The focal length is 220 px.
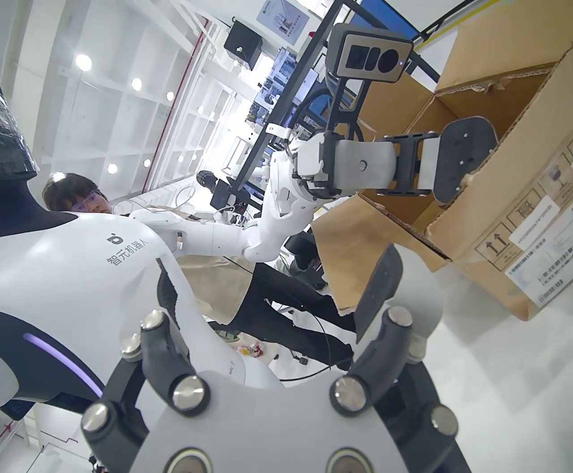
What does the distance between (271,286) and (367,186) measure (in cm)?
97.1

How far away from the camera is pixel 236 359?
0.452 m

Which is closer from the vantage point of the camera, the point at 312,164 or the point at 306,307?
the point at 312,164

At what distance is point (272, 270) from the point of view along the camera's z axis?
1141 mm

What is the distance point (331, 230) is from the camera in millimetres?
403

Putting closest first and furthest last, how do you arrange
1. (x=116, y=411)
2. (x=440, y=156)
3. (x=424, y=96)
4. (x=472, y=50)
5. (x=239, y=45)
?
(x=116, y=411) < (x=440, y=156) < (x=472, y=50) < (x=424, y=96) < (x=239, y=45)

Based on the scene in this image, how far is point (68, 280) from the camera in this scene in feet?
0.826

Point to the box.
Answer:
[515, 202]

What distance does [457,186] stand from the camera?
15.0cm

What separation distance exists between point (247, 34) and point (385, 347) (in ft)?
16.576

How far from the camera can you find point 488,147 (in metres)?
0.133

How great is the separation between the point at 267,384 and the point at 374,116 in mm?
588

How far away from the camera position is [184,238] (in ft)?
1.748

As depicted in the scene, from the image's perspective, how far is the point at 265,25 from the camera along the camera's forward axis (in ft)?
10.862

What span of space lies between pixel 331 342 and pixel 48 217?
3.901ft

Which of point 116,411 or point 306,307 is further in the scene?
point 306,307

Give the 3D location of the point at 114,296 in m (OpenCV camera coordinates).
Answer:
(-0.216, 0.071, 0.278)

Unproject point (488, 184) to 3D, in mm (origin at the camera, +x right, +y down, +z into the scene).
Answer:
(148, -41, 144)
